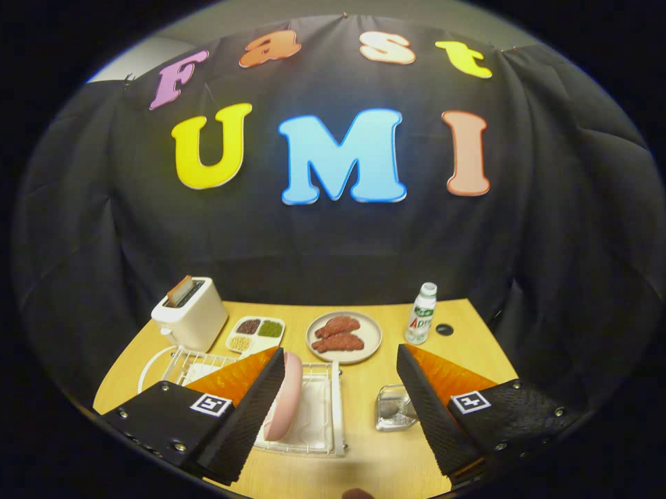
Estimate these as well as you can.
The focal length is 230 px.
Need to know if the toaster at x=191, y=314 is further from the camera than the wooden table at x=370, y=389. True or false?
true
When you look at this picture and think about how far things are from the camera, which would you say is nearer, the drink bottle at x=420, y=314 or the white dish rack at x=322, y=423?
It looks like the white dish rack is nearer.
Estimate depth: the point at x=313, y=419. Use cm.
Estimated at 31.2 centimeters.
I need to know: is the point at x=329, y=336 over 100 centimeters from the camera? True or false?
false
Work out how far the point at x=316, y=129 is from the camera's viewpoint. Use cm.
It's roughly 53.3 centimeters from the lens.
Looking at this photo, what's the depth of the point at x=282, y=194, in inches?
It's roughly 24.2 inches from the lens.
